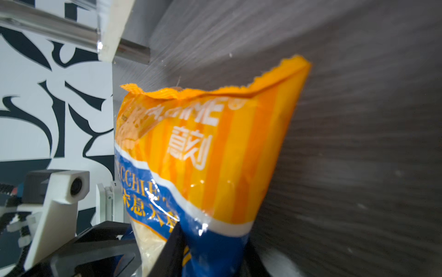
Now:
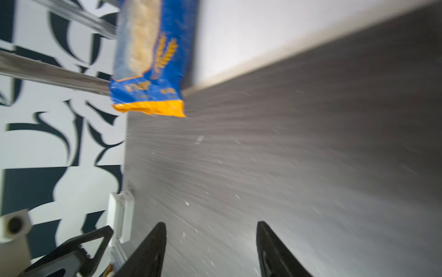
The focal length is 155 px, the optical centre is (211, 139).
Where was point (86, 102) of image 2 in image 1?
[66, 83]
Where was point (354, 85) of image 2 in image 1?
out of view
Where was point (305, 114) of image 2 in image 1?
out of view
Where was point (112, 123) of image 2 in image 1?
[99, 108]
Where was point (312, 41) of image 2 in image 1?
out of view
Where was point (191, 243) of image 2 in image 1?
hidden
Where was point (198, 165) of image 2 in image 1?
hidden
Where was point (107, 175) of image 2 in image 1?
[98, 166]
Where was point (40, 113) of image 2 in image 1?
[12, 98]
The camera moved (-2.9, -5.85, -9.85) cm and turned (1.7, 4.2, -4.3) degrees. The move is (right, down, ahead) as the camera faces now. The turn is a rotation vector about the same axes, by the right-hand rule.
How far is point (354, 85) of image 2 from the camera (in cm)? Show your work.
Same point in image 1: out of view, so can't triangulate
Depth by eye ≈ 13.6 cm
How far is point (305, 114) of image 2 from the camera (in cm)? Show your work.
Same point in image 1: out of view, so can't triangulate
Depth by eye ≈ 16.2 cm
